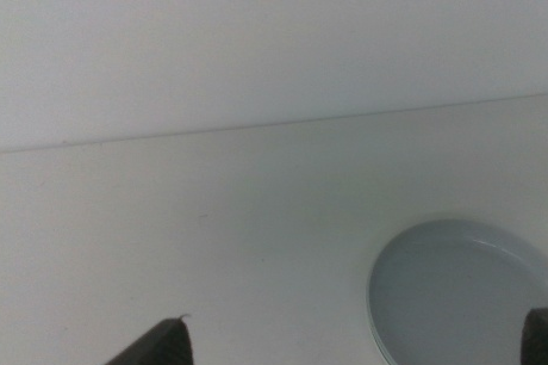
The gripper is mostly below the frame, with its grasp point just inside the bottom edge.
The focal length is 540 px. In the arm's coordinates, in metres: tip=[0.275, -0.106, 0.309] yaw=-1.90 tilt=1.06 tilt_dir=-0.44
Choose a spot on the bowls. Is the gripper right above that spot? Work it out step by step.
Bowls: pixel (474, 316)
Going straight down, the gripper lands: below the picture
Error right in the picture ~ 0.169 m
Error up in the picture ~ 0.180 m
Picture right, in the arm's axes = (cos(yaw), sin(yaw)) = (cos(-1.90), sin(-1.90)) = (-0.323, -0.946)
Picture up, in the arm's axes = (-sin(yaw), cos(yaw)) = (0.946, -0.323)
Move = error right * picture right + error up * picture up = 0.169 * (-0.323, -0.946) + 0.180 * (0.946, -0.323) = (0.116, -0.218) m
Goal = tip + move = (0.275, -0.106) + (0.116, -0.218) = (0.391, -0.324) m
Length of the move = sqrt(0.116**2 + (-0.218)**2) = 0.247 m
Lined up (within 0.02 m)? 0.247 >= 0.02, so no
